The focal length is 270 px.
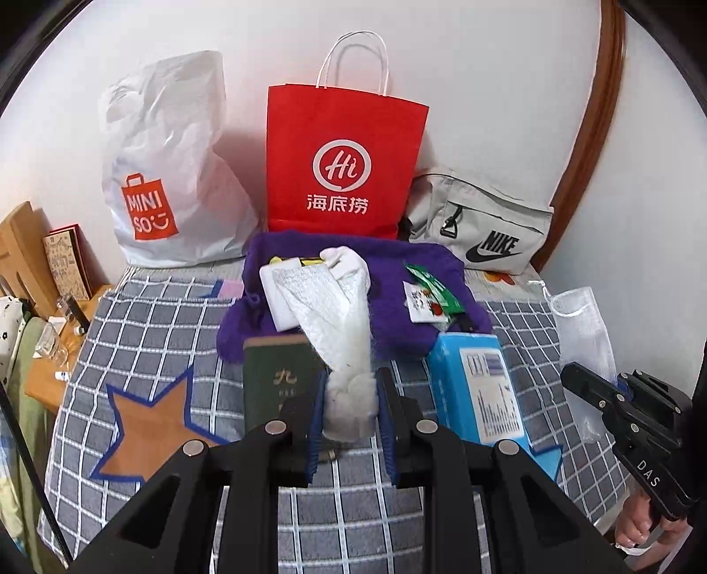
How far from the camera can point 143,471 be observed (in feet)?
0.596

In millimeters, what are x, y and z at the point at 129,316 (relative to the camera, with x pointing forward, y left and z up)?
(299, 318, -14)

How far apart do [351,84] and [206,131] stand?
10.74 inches

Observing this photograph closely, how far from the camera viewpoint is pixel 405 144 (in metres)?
0.342

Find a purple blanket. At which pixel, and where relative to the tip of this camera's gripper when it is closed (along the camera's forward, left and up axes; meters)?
[397, 326], offset (0.237, -0.067, 0.007)

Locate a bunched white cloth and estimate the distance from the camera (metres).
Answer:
(337,329), 0.124 metres

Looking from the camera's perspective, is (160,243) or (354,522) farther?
(160,243)

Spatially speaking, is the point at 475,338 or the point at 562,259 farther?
the point at 562,259

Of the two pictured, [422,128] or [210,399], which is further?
[422,128]

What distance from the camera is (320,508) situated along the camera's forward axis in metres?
0.205

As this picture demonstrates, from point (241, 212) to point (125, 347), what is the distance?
0.870 ft

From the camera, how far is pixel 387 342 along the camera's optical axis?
1.019 ft

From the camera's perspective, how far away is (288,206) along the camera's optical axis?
0.407m

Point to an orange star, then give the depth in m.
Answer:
[150,424], 0.219 m

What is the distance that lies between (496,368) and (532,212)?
38.4 cm

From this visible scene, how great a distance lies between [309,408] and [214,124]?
0.338 meters

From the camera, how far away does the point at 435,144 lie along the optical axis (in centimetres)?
45.4

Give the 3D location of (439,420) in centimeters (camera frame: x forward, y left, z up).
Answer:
(28.1, -10.4, -13.1)

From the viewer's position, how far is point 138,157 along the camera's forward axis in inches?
8.53

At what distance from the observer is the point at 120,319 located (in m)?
0.290
